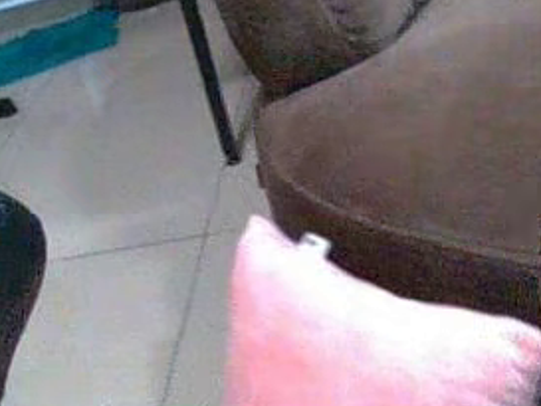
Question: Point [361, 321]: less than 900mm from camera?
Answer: Yes.

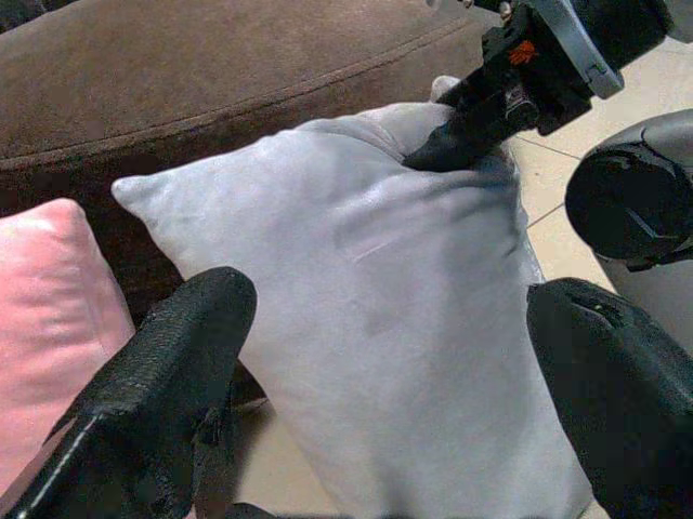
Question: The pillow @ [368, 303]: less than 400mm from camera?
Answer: Yes.

